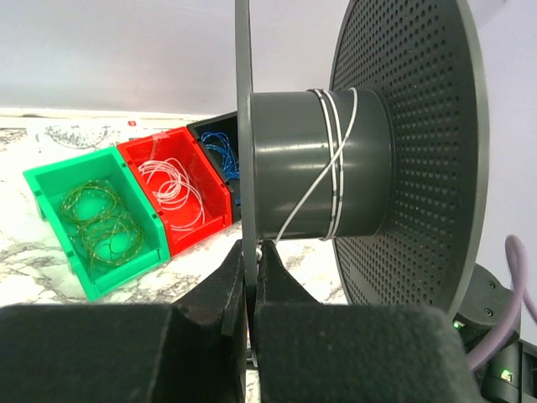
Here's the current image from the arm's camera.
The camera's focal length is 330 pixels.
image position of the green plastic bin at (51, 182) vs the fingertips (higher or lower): higher
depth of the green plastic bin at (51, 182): 44 cm
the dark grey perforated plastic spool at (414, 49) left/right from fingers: right: 6 cm
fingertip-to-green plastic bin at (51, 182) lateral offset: left: 29 cm
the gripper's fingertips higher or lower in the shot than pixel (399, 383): higher
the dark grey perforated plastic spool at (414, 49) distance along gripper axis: 4 cm
